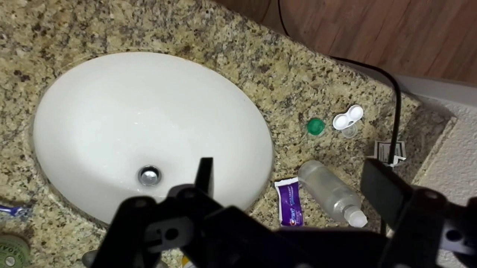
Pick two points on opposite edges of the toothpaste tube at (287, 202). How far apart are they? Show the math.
Real size: about 4.5 cm
Edge pixels: (278, 204), (299, 201)
Size in pixels = sqrt((299 - 278)^2 + (204 - 201)^2) = 21 px
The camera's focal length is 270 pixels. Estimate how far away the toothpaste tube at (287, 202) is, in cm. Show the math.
Depth = focal length * real size / size in pixels = 270 * 4.5 / 21 = 57.9 cm
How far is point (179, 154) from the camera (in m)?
0.523
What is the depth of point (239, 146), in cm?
54.0
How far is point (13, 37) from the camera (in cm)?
37.8
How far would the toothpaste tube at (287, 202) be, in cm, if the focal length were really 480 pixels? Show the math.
Depth = focal length * real size / size in pixels = 480 * 4.5 / 21 = 102.9 cm
